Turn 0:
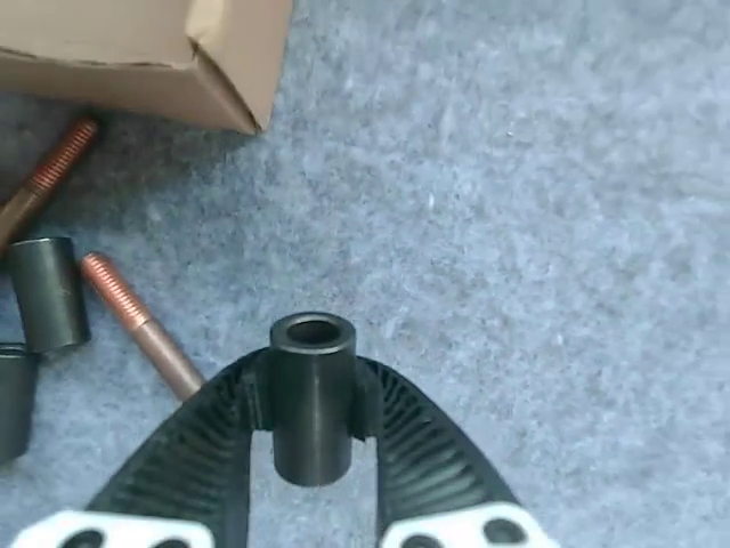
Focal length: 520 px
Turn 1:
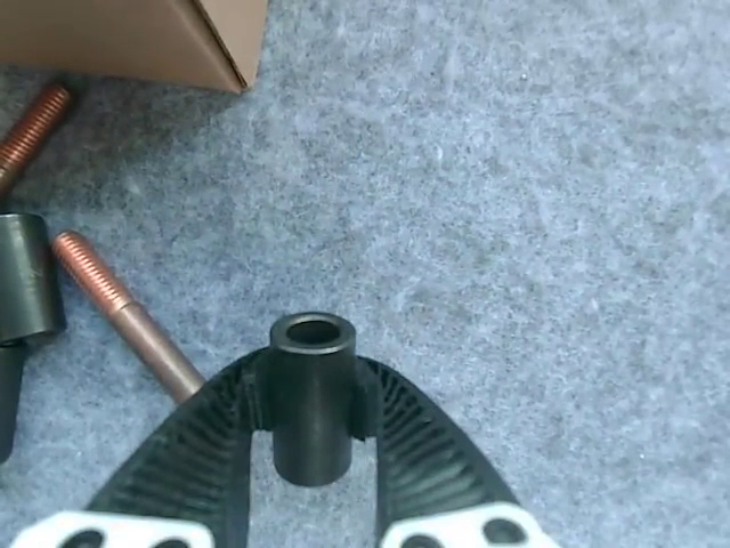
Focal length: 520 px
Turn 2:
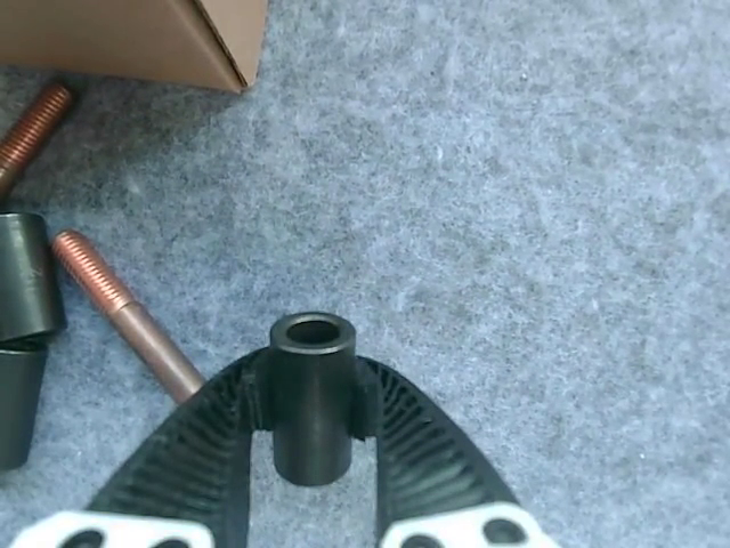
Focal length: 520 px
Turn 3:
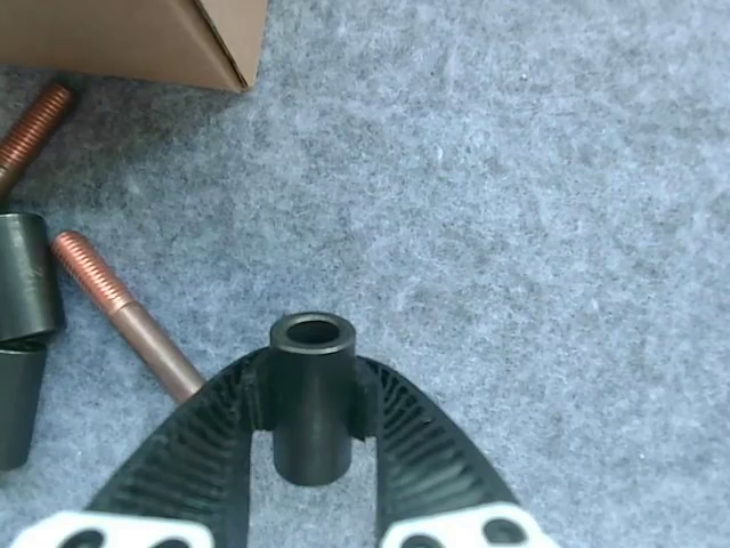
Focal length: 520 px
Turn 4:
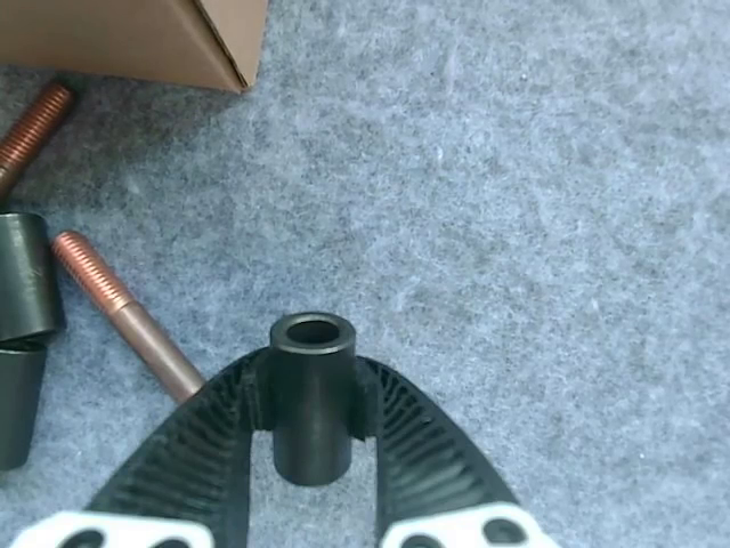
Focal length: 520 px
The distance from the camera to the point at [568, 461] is 5.8 inches.
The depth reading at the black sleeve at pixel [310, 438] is 4.3 inches.
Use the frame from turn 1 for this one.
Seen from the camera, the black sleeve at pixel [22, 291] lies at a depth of 5.5 inches.
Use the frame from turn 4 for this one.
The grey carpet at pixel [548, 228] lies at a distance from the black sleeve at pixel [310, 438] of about 3.5 inches.
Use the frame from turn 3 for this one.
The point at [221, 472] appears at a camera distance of 3.3 inches.
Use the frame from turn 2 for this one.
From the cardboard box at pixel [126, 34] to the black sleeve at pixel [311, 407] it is 3.6 inches.
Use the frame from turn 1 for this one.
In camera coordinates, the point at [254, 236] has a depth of 6.0 inches.
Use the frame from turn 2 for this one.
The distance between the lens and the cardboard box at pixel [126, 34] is 4.6 inches.
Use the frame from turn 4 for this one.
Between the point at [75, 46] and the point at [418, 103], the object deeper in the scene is the point at [418, 103].
